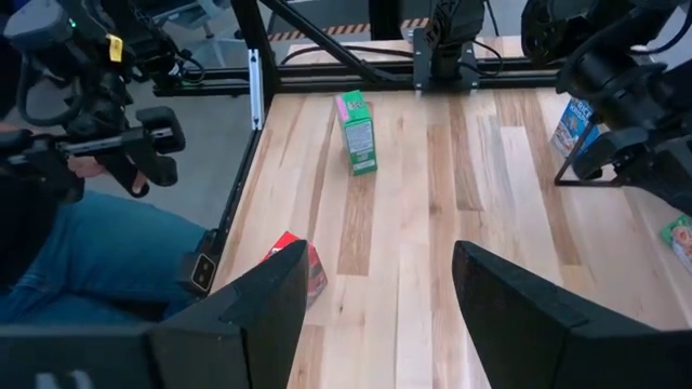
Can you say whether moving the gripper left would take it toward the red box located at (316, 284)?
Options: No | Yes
Yes
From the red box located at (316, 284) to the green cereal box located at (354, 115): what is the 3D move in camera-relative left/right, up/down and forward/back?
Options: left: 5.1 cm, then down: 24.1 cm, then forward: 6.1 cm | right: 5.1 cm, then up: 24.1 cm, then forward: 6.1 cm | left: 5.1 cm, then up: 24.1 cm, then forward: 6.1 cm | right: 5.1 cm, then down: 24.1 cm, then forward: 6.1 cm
right: 5.1 cm, then up: 24.1 cm, then forward: 6.1 cm
